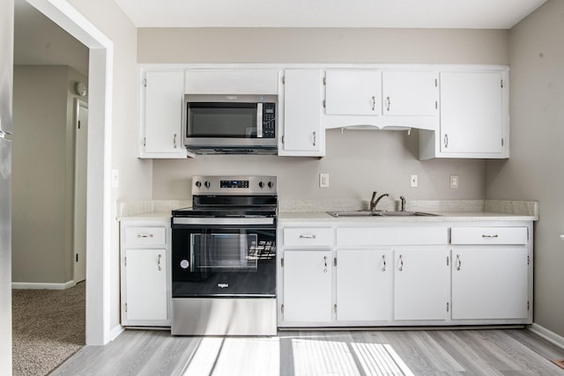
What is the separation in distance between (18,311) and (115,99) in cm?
205

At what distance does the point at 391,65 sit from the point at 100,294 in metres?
2.81

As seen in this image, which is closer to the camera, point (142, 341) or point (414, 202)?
point (142, 341)

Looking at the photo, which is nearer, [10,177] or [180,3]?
[10,177]

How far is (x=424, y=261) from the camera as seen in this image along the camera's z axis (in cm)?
244

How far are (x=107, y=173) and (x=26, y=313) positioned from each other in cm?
158

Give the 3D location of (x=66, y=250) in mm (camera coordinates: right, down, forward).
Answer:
(-2342, 680, 3584)

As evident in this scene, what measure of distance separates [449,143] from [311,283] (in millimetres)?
1633

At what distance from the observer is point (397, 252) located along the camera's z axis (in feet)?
7.99

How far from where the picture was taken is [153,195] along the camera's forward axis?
305 cm

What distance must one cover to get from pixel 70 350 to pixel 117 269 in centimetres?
56

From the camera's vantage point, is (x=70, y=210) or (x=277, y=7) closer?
(x=277, y=7)

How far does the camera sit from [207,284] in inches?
93.8

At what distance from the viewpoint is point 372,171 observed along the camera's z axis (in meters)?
3.03

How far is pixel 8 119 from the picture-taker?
121cm

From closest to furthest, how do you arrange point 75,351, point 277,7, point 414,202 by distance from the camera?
point 75,351 < point 277,7 < point 414,202

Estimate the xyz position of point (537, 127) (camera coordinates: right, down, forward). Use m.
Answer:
(1.93, -0.46, 2.49)

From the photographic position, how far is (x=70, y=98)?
3.64 meters

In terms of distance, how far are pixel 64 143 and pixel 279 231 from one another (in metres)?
2.72

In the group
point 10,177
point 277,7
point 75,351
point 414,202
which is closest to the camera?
point 10,177

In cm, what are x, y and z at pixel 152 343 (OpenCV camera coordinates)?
(-90, 108, 227)

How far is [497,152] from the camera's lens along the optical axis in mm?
2771

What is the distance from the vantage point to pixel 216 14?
2.62 metres
